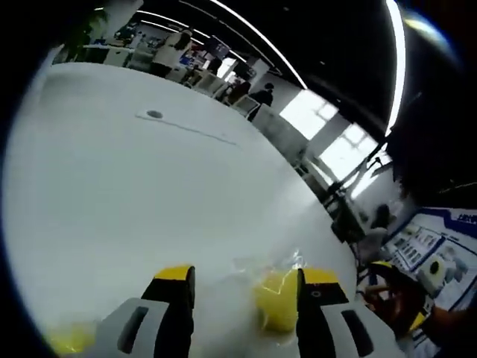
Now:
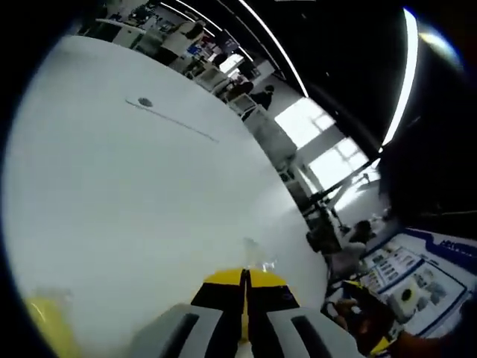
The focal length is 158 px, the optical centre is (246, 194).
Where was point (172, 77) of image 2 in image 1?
[175, 88]
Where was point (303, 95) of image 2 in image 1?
[302, 88]
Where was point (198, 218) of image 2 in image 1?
[230, 222]
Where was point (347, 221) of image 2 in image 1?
[366, 207]
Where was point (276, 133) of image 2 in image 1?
[283, 128]
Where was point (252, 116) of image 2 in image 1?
[258, 116]
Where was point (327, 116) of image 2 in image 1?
[330, 105]
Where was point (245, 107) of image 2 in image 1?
[248, 107]
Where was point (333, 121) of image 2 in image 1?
[336, 110]
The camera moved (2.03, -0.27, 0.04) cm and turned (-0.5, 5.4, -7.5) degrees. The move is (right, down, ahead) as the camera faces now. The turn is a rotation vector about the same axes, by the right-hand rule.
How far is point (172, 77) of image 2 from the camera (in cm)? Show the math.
In image 1: (175, 88)
Lens distortion: too large to triangulate
Estimated depth ≈ 49.5 cm
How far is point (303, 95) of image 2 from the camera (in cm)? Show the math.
In image 1: (302, 88)
Lens distortion: too large to triangulate
Estimated depth ≈ 466.6 cm
